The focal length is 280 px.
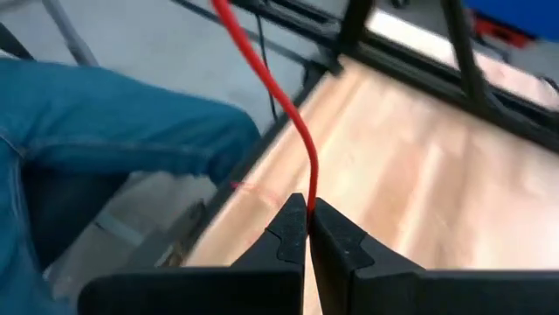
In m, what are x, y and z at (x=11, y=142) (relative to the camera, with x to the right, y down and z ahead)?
(-0.458, -0.028, 0.477)

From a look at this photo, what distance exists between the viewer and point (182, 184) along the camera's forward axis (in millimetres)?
1135

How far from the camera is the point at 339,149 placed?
37.6 cm

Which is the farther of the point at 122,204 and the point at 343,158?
the point at 122,204

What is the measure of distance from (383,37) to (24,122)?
644 mm

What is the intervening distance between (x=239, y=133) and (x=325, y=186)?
0.870 ft

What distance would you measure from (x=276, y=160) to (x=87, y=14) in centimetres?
186.9

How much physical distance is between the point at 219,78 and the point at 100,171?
1.015 metres

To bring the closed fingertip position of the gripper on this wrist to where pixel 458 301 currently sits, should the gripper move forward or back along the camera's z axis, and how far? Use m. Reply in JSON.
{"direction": "back", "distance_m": 0.073}

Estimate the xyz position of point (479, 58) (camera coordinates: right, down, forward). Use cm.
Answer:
(37.4, -18.9, 52.9)

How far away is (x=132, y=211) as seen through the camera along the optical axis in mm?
1054

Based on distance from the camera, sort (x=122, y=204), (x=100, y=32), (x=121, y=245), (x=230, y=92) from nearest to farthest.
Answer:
1. (x=121, y=245)
2. (x=122, y=204)
3. (x=230, y=92)
4. (x=100, y=32)

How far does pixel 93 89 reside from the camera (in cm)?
53.5

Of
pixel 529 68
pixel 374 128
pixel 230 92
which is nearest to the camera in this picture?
pixel 374 128

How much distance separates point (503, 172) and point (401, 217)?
0.182m

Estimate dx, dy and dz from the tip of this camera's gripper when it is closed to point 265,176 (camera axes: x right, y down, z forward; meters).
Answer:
(-0.030, 0.003, 0.232)

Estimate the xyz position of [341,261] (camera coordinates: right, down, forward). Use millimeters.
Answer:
(14, 24, 66)

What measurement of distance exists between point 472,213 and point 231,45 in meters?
1.545

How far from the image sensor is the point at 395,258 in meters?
0.062

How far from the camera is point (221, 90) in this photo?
142.5 cm

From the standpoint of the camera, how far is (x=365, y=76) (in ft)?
1.516

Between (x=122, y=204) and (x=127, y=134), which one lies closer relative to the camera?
(x=127, y=134)

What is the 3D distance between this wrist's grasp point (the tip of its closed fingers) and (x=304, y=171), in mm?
242

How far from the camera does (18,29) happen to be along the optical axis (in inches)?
57.97

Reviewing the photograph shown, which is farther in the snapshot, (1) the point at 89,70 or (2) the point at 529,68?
(2) the point at 529,68

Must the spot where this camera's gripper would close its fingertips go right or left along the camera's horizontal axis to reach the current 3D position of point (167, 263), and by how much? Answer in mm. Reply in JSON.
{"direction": "left", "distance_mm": 106}

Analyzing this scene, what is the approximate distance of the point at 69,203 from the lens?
1.824ft
